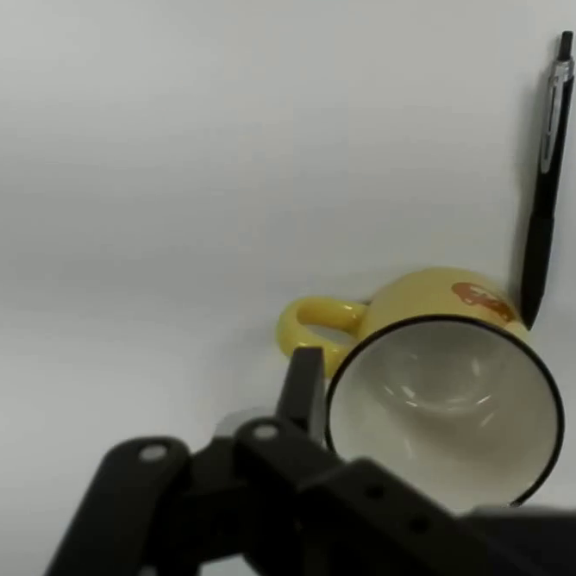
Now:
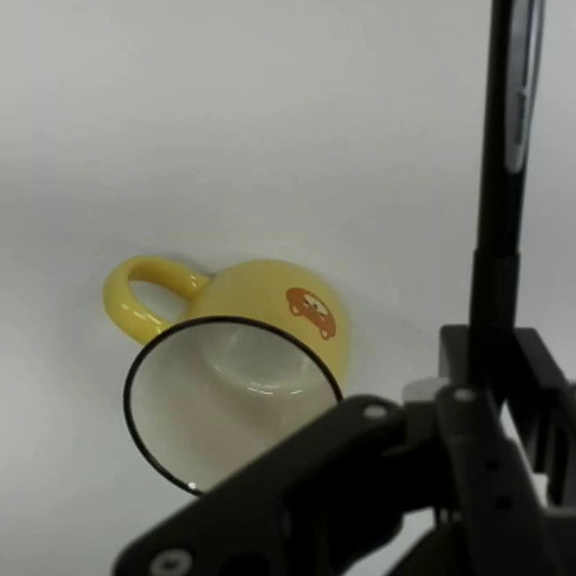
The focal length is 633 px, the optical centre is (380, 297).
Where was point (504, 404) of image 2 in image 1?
moved
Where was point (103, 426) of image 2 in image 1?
hidden
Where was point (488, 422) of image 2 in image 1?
on the gripper
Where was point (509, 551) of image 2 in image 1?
on the gripper
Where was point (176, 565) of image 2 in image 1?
on the gripper
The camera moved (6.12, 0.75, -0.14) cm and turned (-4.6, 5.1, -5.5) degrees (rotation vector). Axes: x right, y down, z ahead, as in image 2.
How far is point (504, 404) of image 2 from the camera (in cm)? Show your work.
Match in image 1: it moved, so can't triangulate
Depth ≈ 16.5 cm
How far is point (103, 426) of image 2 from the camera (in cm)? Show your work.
Match in image 1: hidden, so can't triangulate
Depth ≈ 37.9 cm
